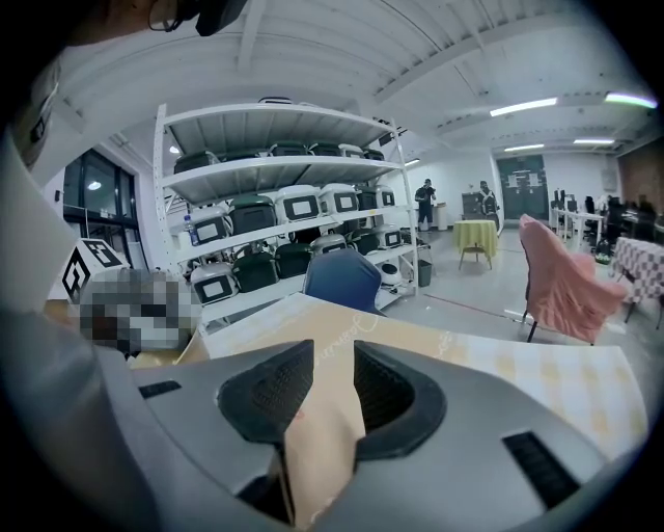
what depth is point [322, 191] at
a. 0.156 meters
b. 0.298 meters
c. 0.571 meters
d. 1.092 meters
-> d. 1.092 meters
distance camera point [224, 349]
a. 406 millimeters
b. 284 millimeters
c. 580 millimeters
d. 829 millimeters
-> b. 284 millimeters
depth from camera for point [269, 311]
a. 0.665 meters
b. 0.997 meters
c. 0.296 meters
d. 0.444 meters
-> d. 0.444 meters
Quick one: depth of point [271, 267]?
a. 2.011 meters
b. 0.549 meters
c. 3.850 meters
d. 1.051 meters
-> d. 1.051 meters
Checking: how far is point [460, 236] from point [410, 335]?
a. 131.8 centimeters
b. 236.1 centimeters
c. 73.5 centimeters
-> b. 236.1 centimeters
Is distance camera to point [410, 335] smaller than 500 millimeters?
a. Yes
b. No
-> a. Yes
